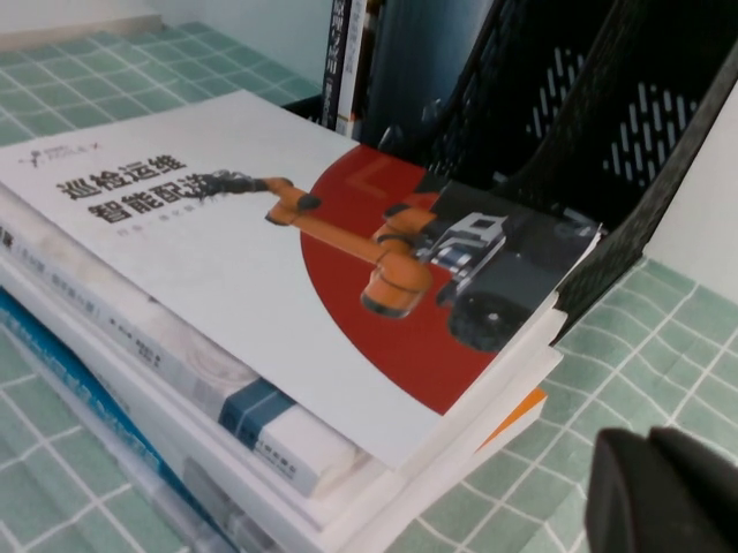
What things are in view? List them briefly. Stacked books and brochures, black slotted holder, upright books, green grid-patterned surface, dark gripper part
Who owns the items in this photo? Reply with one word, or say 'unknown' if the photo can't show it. Unknown
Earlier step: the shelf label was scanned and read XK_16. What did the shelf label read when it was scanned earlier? It read XK_16
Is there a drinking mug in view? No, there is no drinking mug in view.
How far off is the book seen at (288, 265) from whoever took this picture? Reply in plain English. 360 mm.
